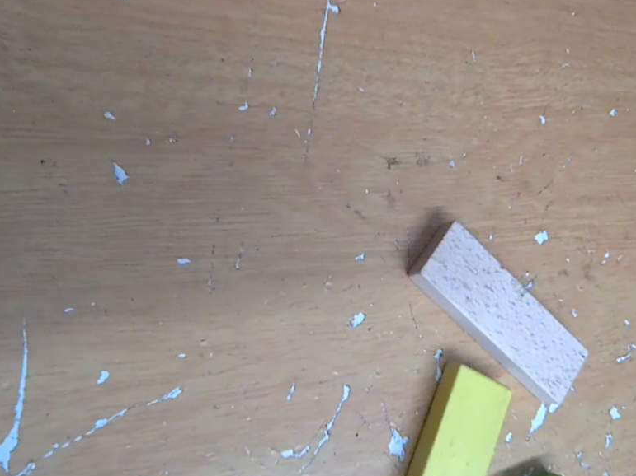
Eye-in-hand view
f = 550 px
> Test: the speckled pale block at 461,277 width greater than 70 millimeters?
No
> Measure the speckled pale block at 461,277 for me, longest side. A rough figure will do. Reply in plain English.
Maybe 91 millimeters.
> how far away is the speckled pale block at 461,277 from the camera in this shot
A rough figure will do. Reply in plain English.
About 242 millimeters.
